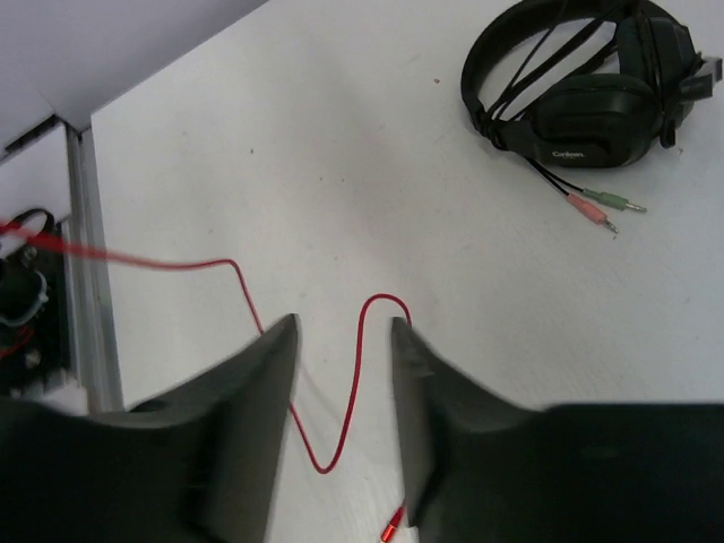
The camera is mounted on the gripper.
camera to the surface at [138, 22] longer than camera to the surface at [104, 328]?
Yes.

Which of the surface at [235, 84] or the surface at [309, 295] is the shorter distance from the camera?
surface at [309, 295]

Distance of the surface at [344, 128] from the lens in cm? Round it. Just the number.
47

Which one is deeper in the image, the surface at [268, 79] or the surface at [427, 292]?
surface at [268, 79]

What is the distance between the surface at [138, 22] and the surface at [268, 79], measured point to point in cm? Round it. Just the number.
23

